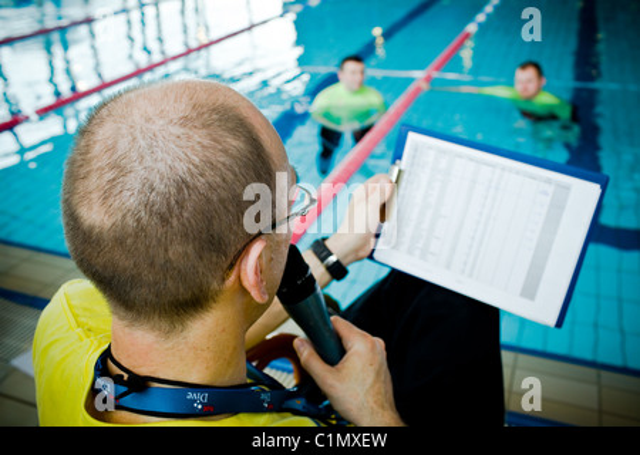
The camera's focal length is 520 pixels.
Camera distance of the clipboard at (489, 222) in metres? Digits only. 0.683
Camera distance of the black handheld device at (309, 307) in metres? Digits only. 0.565
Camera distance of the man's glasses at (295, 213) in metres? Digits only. 0.503
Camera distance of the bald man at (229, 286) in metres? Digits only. 0.459
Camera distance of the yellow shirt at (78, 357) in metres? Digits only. 0.519
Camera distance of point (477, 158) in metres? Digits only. 0.677
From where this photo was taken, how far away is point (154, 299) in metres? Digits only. 0.443
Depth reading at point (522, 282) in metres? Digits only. 0.661
